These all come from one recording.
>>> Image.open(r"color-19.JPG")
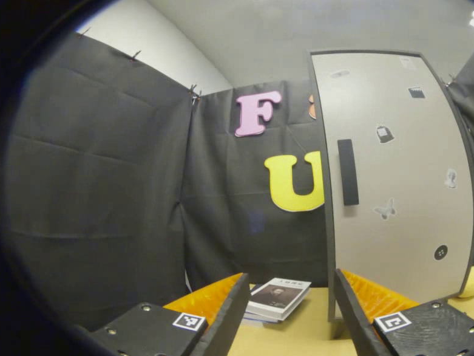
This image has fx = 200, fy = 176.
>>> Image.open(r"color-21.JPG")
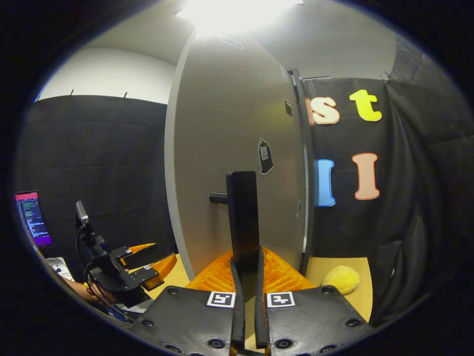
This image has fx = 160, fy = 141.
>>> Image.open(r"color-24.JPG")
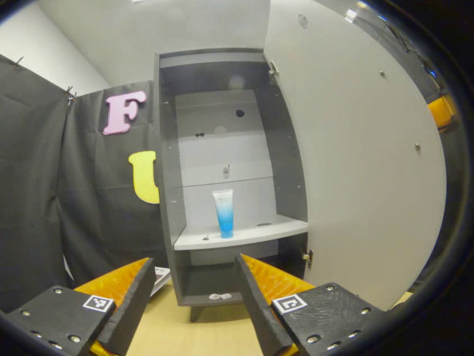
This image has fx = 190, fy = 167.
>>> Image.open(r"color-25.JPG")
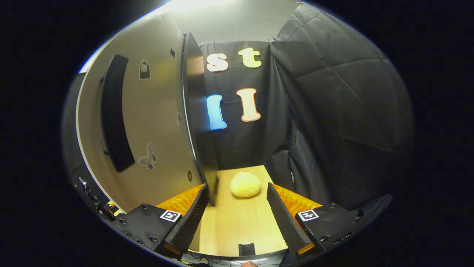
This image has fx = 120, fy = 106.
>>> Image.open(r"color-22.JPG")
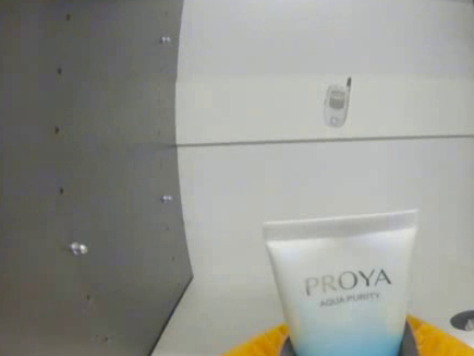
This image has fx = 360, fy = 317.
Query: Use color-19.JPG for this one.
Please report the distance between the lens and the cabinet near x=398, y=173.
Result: 29.8 cm
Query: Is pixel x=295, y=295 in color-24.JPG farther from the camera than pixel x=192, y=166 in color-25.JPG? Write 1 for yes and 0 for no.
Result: 0
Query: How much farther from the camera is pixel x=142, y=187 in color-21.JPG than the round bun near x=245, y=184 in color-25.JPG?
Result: 53.5 cm
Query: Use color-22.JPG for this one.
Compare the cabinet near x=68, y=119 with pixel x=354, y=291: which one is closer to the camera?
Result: pixel x=354, y=291
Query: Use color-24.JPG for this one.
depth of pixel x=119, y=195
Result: 86.7 cm
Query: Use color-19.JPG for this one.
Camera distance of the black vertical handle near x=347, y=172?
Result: 32.7 cm
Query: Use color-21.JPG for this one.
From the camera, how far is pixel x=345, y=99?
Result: 62.1 cm
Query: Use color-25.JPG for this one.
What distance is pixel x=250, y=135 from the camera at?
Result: 97.0 cm
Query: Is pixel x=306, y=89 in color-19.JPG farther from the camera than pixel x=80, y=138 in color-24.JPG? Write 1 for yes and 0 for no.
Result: 1
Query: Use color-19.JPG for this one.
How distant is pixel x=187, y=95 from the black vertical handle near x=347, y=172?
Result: 137.0 cm
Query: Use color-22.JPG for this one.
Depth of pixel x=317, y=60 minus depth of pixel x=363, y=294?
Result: 26.0 cm
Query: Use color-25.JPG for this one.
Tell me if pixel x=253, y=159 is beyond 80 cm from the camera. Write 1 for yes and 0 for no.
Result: 1
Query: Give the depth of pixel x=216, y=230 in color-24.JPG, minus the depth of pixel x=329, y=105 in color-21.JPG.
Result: -11.1 cm
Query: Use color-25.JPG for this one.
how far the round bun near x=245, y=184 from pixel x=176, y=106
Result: 47.4 cm
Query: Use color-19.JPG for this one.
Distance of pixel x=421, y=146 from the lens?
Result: 27.5 cm
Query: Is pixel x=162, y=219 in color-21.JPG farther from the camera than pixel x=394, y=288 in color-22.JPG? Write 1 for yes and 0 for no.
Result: 1
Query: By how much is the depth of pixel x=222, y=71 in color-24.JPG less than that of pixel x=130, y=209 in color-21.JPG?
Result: 37.7 cm
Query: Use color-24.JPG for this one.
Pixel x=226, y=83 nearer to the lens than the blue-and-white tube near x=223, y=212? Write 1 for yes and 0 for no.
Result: 0
